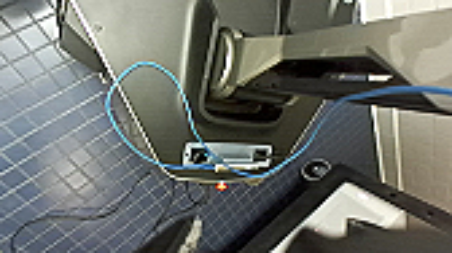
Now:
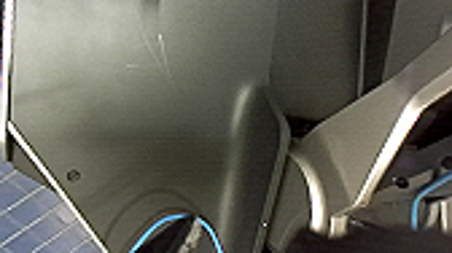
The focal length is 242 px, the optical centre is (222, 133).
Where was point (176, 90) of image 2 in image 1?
out of view
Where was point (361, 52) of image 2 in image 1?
out of view
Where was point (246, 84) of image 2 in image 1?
out of view
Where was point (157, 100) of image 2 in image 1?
out of view
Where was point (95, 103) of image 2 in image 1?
out of view
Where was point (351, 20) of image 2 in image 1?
out of view
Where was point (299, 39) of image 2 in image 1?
out of view
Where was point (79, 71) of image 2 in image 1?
out of view
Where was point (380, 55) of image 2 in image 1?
out of view
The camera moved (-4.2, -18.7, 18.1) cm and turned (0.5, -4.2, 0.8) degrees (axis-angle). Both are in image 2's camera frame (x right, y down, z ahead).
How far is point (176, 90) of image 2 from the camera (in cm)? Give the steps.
In image 1: out of view, so can't triangulate
Depth ~ 22.5 cm
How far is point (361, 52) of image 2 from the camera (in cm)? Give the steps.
In image 1: out of view, so can't triangulate
Depth ~ 35.3 cm
